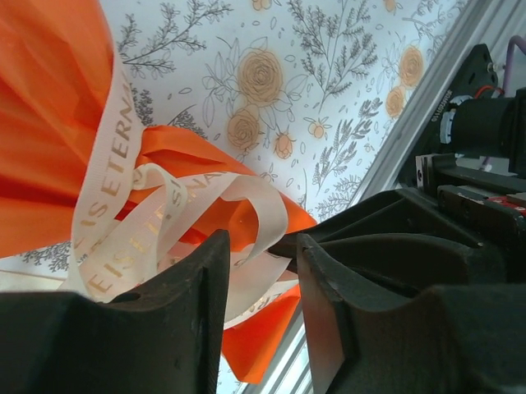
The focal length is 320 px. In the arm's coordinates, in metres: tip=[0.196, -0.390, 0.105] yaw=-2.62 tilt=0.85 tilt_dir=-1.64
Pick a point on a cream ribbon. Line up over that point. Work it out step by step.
Cream ribbon: pixel (164, 215)
Going straight down, the gripper lands at: (230, 221)
Offset right in the picture ~ -0.040 m
Offset up in the picture ~ 0.013 m
Picture right, in the arm's axes = (cos(yaw), sin(yaw)) = (cos(-2.62), sin(-2.62)) = (-0.867, -0.498)
Picture up, in the arm's axes = (-sin(yaw), cos(yaw)) = (0.498, -0.867)
Move = offset right * picture right + offset up * picture up = -0.040 * (-0.867, -0.498) + 0.013 * (0.498, -0.867) = (0.041, 0.009) m
Goal = tip + move = (0.196, -0.390) + (0.041, 0.009) = (0.237, -0.381) m
Distance to move = sqrt(0.041**2 + 0.009**2) = 0.042 m
Lined up before the move (within 0.02 m)? 0.042 >= 0.02, so no
